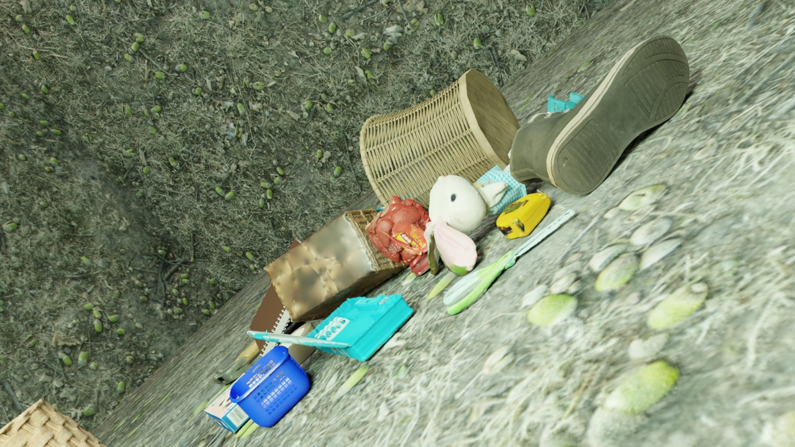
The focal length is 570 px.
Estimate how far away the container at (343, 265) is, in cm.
92.3
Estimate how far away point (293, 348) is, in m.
0.910
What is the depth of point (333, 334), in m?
0.724
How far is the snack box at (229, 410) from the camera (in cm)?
88.6
